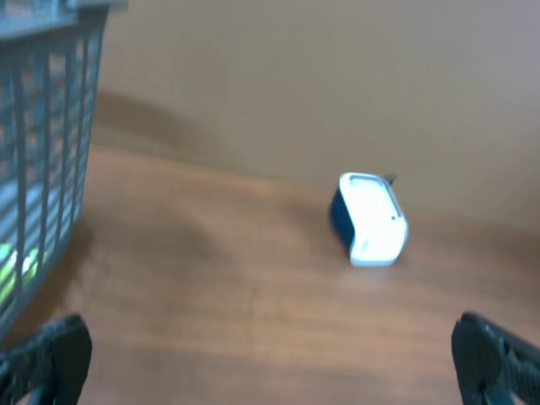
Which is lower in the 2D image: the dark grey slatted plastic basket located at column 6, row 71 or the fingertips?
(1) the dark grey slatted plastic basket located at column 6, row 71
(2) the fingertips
(2) the fingertips
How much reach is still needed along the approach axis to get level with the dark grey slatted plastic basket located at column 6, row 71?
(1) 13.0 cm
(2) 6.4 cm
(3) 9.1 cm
(1) 13.0 cm
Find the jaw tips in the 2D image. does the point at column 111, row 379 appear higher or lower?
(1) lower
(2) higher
(1) lower
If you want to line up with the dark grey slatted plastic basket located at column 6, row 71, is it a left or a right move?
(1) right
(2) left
(2) left
